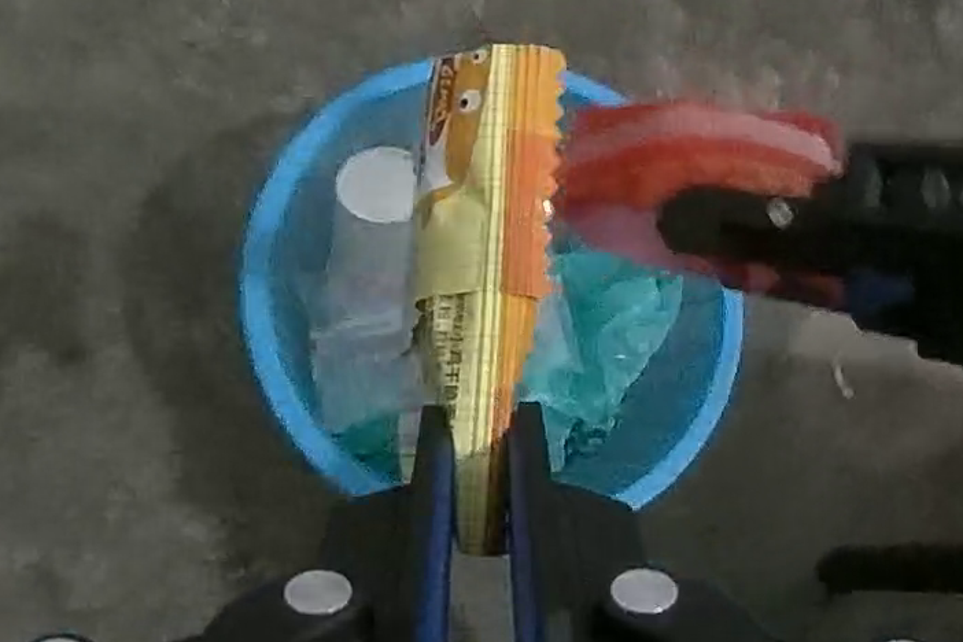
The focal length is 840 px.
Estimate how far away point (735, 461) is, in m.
0.621
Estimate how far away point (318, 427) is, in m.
0.373
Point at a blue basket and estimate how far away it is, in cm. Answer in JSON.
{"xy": [268, 342], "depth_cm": 37.5}
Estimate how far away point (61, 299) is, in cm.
56.3
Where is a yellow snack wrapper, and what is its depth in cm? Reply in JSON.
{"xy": [484, 242], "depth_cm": 13.3}
